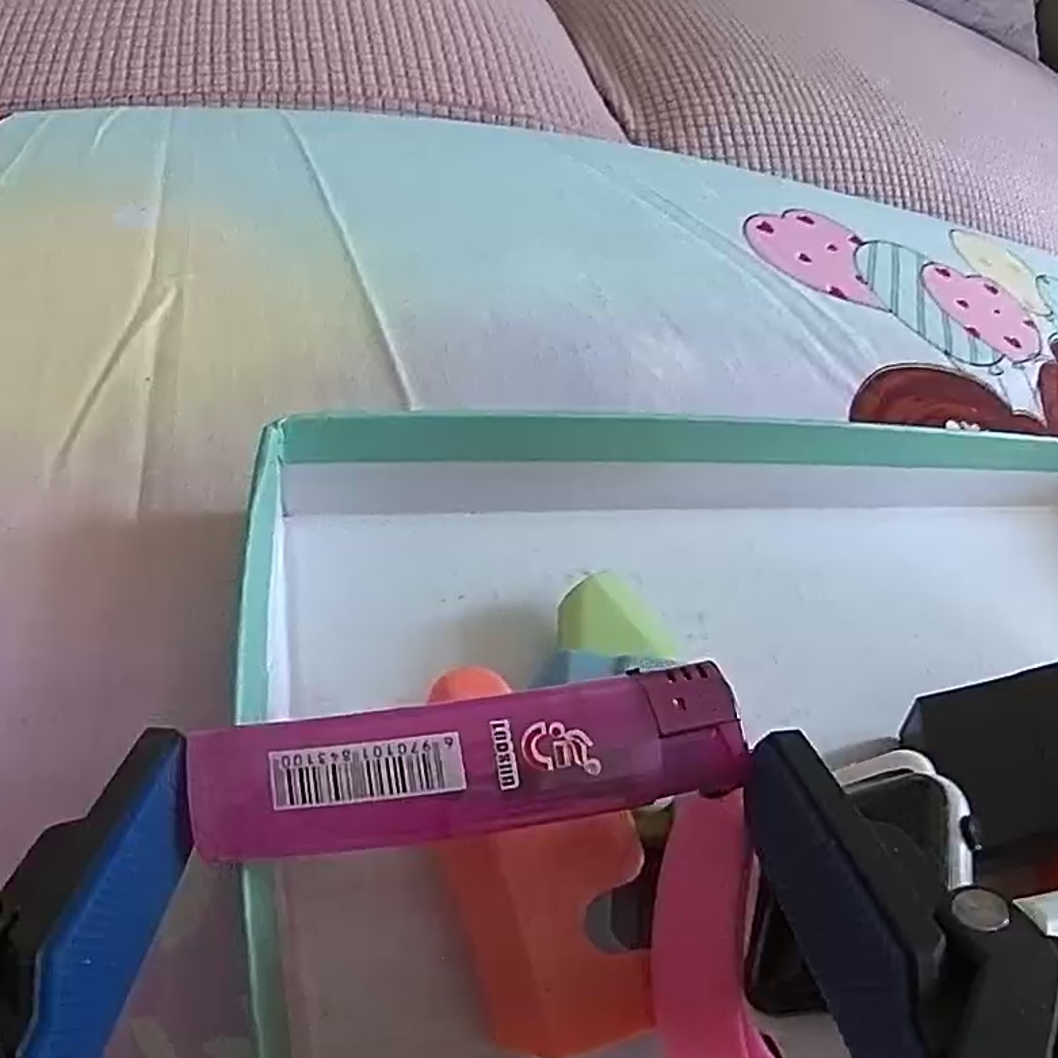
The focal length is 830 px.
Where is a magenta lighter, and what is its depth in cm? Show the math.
Pixel: (421, 774)
Endpoints: (458, 703), (476, 831)
Size in pixels = sqrt((476 - 458)**2 + (831 - 703)**2) = 129 px
True size ~ 1.8 cm
Depth = focal length * true size / size in pixels = 830 * 1.8 / 129 = 11.6 cm
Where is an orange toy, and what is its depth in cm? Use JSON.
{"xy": [557, 993], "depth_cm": 11.4}
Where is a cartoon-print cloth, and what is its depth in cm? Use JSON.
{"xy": [23, 346], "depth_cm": 18.8}
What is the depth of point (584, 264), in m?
0.244
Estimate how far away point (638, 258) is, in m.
0.251
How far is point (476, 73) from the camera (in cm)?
34.5
